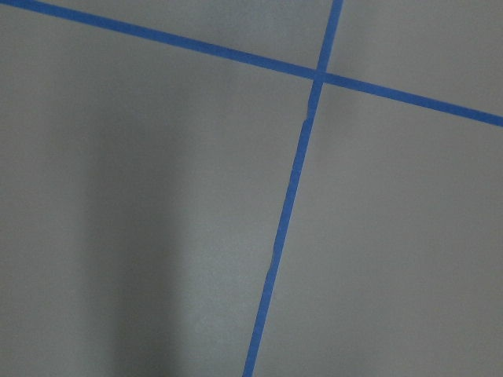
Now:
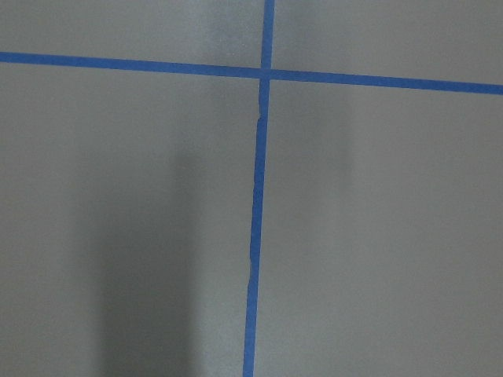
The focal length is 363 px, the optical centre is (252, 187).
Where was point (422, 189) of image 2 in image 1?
[440, 210]
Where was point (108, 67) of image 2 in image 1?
[168, 42]
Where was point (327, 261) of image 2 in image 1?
[342, 260]
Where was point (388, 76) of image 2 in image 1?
[434, 99]
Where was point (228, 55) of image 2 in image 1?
[287, 51]
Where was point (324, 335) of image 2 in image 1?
[327, 323]
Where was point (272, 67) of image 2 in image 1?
[327, 70]
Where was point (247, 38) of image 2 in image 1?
[309, 36]
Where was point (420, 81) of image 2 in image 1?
[463, 109]
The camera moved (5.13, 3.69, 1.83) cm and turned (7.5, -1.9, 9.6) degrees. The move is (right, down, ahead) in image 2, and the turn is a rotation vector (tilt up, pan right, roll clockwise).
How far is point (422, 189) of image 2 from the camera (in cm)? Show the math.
Same point in image 1: (440, 210)
Lens distortion: small
Corrected for the turn = (440, 210) rotated by (-7.5, 1.9, -9.6) degrees = (463, 225)
Parallax in x = 463 - 422 = 41 px
Pixels from centre = 463 - 252 = 211 px
Depth = (focal length * move right - pixels from centre * move ahead) / parallax = (363 * 5.13 - 211 * 1.83) / 41 = (1862.19 - 386.13) / 41 = 1476.06 / 41 = 36.0 cm
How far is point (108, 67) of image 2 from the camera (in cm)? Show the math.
Same point in image 1: (168, 42)
Lens distortion: small
Corrected for the turn = (168, 42) rotated by (-7.5, 1.9, -9.6) degrees = (166, 109)
Parallax in x = 166 - 108 = 58 px
Pixels from centre = 166 - 252 = -86 px
Depth = (focal length * move right - pixels from centre * move ahead) / parallax = (363 * 5.13 - (-86) * 1.83) / 58 = (1862.19 - (-157.38)) / 58 = 2019.57 / 58 = 34.8 cm
